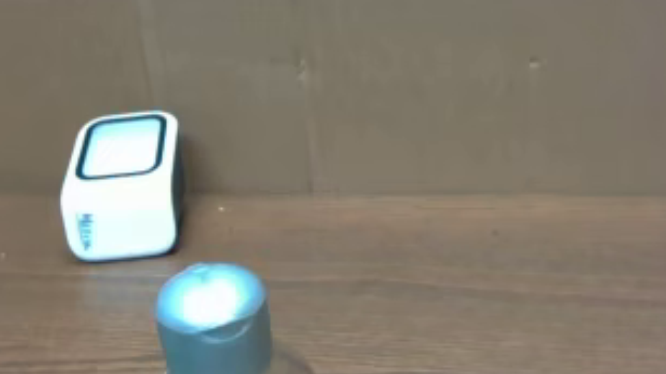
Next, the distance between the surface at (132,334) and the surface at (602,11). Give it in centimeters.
42.1 centimeters
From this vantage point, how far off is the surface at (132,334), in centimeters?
46.2 centimeters
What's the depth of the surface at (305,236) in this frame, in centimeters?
57.7 centimeters
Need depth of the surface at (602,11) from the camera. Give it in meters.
0.551 meters
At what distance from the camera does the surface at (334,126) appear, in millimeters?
631 millimeters
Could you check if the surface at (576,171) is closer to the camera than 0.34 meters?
Nope
